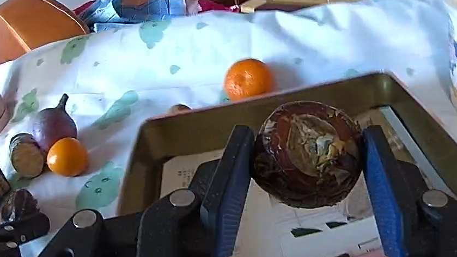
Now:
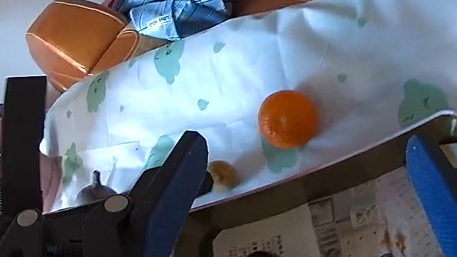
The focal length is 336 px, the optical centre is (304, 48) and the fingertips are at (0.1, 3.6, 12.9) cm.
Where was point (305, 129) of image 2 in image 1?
[263, 87]
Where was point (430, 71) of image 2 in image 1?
[368, 65]
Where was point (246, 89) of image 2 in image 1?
[216, 61]
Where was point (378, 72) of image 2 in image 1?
[327, 61]
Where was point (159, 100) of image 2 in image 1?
[134, 61]
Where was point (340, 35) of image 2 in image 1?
[301, 31]
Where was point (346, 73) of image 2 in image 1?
[301, 58]
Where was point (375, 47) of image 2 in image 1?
[327, 43]
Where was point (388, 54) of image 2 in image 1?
[337, 49]
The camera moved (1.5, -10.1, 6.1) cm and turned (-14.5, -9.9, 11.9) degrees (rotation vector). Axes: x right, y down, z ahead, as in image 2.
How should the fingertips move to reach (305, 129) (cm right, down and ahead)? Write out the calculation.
Match in image 1: (263, 87)
Lens distortion: small
With the camera's turn undone = (263, 87) rotated by (14.5, 9.9, -11.9) degrees = (321, 3)
Shift in y = 3 - 129 = -126 px
Pixels from centre = 3 - 48 = -45 px
Depth = (focal length * move down - pixels from centre * move ahead) / shift = (336 * (-10.1) - (-45) * 6.1) / (-126) = (-3393.6 - (-274.5)) / (-126) = -3119.1 / (-126) = 24.8 cm
Right of the camera ~ 0.0 cm
Down from the camera ~ 6.2 cm
From the fingertips = (right, down, depth) - fingertips = (0.0, 6.2, 24.8) - (0.1, 3.6, 12.9) = (-0.1, 2.6, 11.9) cm
Would the fingertips close on that exact spot? no
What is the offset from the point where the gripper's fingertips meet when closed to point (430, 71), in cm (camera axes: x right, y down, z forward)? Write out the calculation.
Match in image 1: (368, 65)
Lens distortion: small
With the camera's turn undone = (368, 65) rotated by (14.5, 9.9, -11.9) degrees = (426, -43)
Shift in y = -43 - 71 = -114 px
Pixels from centre = -43 - 48 = -91 px
Depth = (focal length * move down - pixels from centre * move ahead) / shift = (336 * (-10.1) - (-91) * 6.1) / (-114) = (-3393.6 - (-555.1)) / (-114) = -2838.5 / (-114) = 24.9 cm
Right of the camera ~ 9.8 cm
Down from the camera ~ 1.8 cm
From the fingertips = (right, down, depth) - fingertips = (9.8, 1.8, 24.9) - (0.1, 3.6, 12.9) = (9.7, -1.8, 12.0) cm
Would the fingertips close on that exact spot? no
